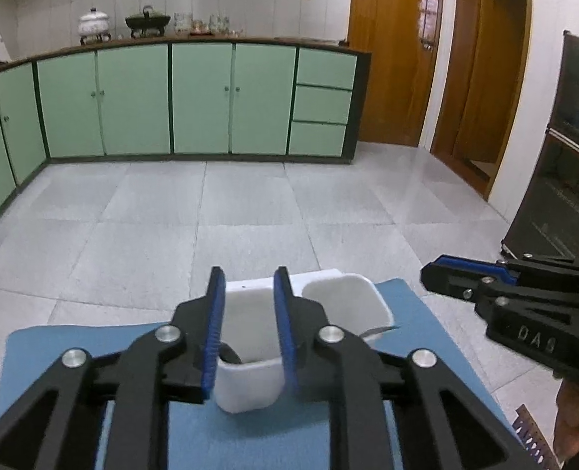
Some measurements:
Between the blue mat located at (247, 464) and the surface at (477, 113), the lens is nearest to the blue mat located at (247, 464).
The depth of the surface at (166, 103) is 1.59 m.
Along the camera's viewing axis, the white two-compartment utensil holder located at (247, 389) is 0.22 m out.
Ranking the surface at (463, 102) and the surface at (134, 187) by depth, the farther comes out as the surface at (463, 102).
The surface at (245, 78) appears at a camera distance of 1.59 m.
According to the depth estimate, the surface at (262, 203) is 1.55 m from the camera.
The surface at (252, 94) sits 1.66 m from the camera.
